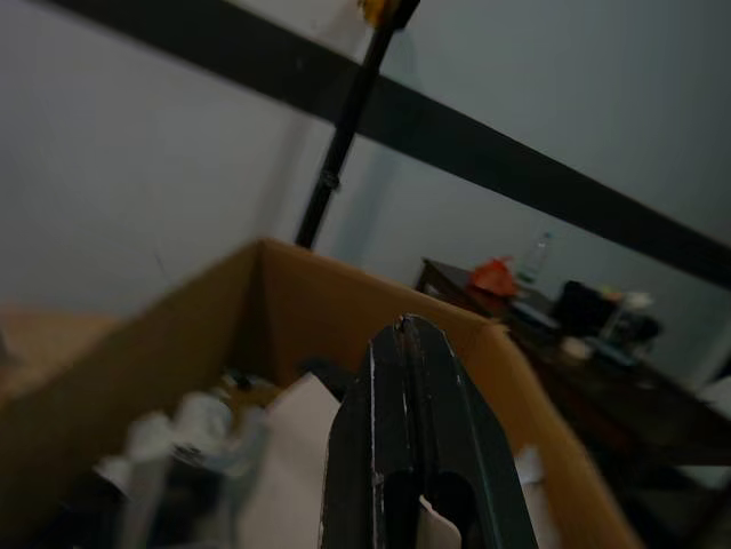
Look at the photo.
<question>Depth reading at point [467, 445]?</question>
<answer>around 69 mm</answer>
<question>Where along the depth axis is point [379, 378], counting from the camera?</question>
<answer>around 82 mm</answer>
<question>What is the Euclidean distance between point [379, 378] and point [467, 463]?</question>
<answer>around 22 mm</answer>
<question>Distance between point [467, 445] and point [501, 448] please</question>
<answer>around 6 mm</answer>
